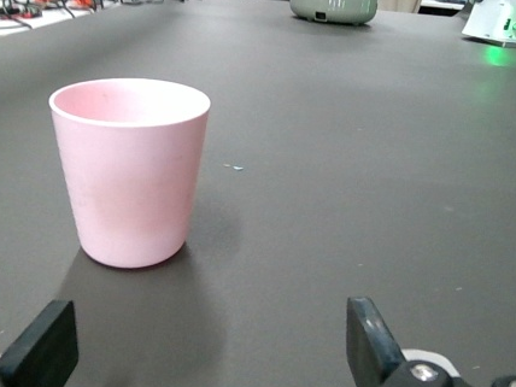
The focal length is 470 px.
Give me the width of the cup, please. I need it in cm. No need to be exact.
6 cm
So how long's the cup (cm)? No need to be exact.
10 cm
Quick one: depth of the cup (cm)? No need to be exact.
21 cm
